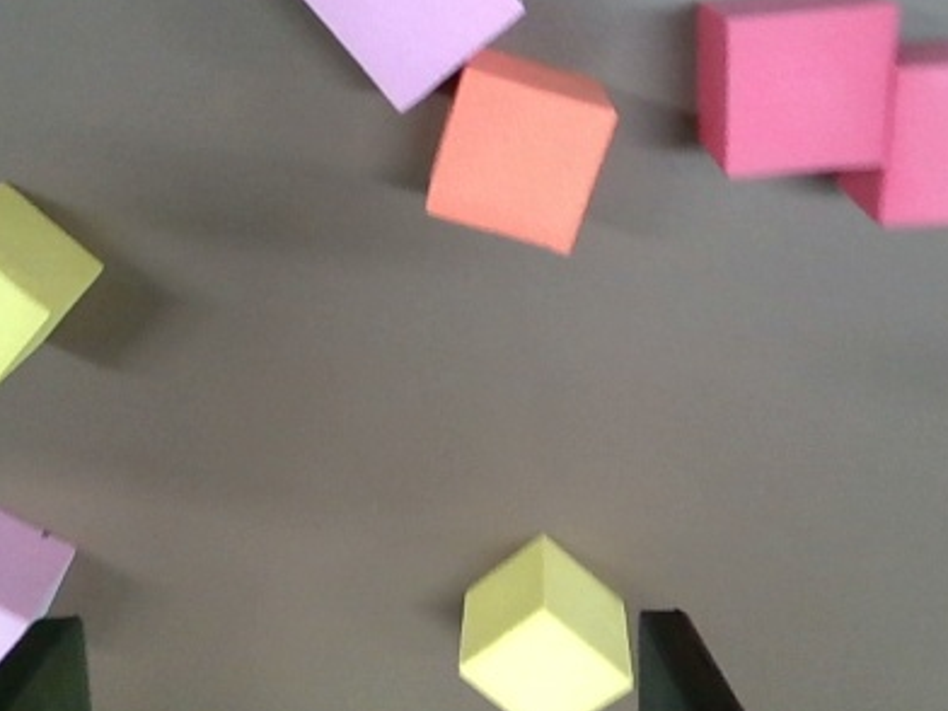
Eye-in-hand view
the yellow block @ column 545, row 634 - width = 91mm
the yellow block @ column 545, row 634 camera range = 450mm
